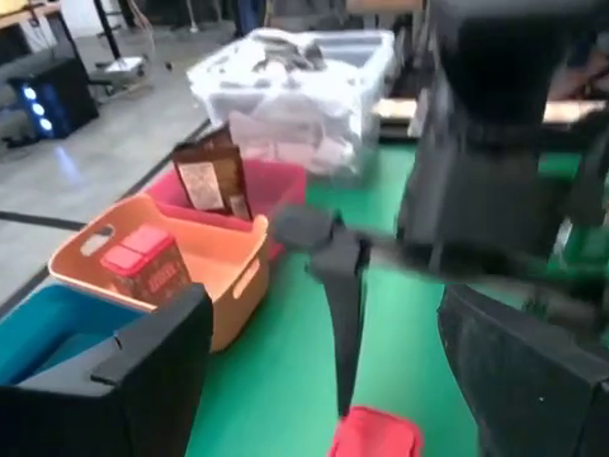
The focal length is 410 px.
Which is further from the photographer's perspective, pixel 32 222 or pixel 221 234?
pixel 32 222

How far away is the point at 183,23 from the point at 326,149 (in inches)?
224.60

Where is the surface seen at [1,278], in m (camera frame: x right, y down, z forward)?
(-1.528, 0.253, 1.993)

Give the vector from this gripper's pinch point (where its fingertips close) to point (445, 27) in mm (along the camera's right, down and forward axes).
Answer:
(45, -91, 38)

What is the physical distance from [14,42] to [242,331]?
4664mm

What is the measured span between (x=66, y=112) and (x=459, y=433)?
413.4 cm

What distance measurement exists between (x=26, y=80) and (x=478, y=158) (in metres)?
4.157

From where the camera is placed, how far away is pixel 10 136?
12.126ft

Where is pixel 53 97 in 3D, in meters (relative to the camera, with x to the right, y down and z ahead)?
(-2.160, -1.132, 3.440)

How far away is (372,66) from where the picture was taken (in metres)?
0.563

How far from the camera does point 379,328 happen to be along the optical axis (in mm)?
412

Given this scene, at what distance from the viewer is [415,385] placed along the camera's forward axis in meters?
0.357

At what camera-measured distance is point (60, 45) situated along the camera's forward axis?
12.937 feet

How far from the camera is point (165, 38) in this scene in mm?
5525

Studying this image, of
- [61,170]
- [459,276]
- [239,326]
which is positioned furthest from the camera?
[61,170]

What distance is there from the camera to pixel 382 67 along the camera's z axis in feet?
1.889

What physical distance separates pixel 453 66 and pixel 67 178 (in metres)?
3.197

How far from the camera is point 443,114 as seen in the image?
20.2 centimetres

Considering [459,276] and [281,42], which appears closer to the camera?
[459,276]

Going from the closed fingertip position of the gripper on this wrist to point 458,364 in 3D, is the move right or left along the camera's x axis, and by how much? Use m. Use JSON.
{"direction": "right", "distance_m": 0.030}

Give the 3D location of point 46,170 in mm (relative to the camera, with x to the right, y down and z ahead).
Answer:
(-1946, -435, 3004)

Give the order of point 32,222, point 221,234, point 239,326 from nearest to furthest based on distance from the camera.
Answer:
point 239,326 < point 221,234 < point 32,222

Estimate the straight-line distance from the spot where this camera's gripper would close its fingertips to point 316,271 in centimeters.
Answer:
9.0

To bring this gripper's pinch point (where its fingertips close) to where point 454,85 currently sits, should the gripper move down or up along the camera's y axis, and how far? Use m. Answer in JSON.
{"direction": "up", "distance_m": 0.079}

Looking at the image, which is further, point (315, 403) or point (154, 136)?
point (154, 136)

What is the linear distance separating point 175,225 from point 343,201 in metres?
0.243

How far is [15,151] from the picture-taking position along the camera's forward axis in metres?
3.416
